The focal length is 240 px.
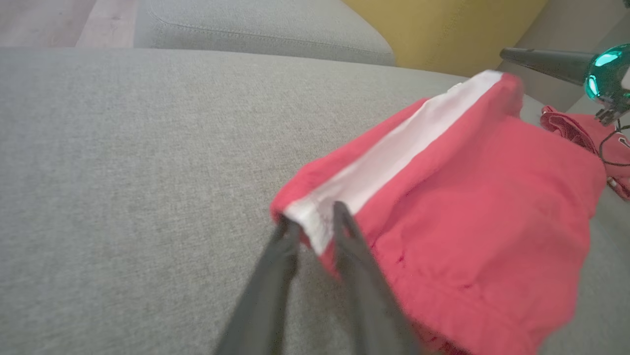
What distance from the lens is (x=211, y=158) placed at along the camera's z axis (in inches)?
5.82

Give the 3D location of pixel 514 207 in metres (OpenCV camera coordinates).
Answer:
(0.120, 0.022, 0.139)

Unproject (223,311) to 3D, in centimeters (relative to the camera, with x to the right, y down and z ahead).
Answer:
(-3.7, 5.9, 9.8)

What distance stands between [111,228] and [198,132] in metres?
0.07

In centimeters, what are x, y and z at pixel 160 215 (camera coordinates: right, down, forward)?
(-7.5, 2.2, 11.7)

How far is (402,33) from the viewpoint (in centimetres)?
62.2

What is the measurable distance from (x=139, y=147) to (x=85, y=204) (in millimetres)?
43

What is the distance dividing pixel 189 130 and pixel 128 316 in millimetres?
109

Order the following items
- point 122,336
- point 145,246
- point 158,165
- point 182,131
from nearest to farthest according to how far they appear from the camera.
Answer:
point 122,336
point 145,246
point 158,165
point 182,131

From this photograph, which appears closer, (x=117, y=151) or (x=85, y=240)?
(x=85, y=240)

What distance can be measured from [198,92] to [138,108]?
0.04 m

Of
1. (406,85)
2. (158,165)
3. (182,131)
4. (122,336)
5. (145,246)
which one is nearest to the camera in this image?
(122,336)

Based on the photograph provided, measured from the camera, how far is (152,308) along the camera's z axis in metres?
0.09

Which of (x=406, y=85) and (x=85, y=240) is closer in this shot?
(x=85, y=240)

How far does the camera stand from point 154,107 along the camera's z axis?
0.17 metres

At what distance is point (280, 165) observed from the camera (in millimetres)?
157

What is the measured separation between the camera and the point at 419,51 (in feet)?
1.97

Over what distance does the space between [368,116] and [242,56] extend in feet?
0.49

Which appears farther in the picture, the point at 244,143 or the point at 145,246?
the point at 244,143

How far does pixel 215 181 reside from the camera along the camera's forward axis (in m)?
0.14

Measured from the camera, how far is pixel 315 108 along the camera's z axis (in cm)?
21.3

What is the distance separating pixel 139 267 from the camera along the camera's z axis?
0.10 meters

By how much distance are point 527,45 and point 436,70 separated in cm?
27.6
